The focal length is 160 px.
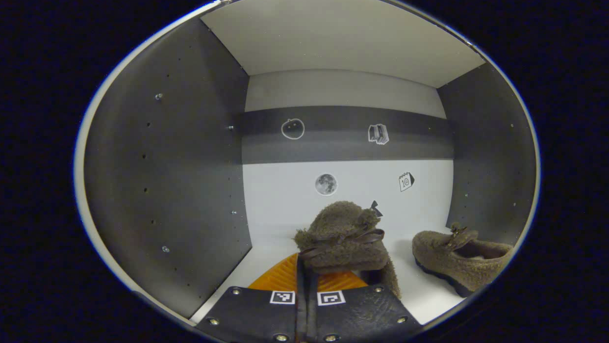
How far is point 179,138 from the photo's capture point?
0.12 metres

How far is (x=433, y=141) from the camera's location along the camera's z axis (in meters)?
0.30

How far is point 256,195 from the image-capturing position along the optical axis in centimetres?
31.9

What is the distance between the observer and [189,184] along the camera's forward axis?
13.9 centimetres

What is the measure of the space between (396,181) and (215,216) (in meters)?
0.36

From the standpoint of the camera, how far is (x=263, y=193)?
320mm

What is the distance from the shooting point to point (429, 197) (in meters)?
0.30

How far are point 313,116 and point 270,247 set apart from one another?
34.5cm

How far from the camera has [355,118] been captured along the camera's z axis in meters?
0.32

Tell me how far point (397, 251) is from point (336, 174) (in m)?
0.23

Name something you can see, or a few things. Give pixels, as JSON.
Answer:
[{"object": "shelf", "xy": [420, 299]}]

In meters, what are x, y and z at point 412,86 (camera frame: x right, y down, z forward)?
(0.319, -0.285, 0.315)

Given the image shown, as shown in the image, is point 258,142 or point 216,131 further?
point 258,142

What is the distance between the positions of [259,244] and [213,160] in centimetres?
24.6

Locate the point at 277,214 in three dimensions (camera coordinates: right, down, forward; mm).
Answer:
(-58, 105, 320)

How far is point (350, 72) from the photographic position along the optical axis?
12.47 inches

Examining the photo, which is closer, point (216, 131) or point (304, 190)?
point (216, 131)

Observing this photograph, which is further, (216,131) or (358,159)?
(358,159)
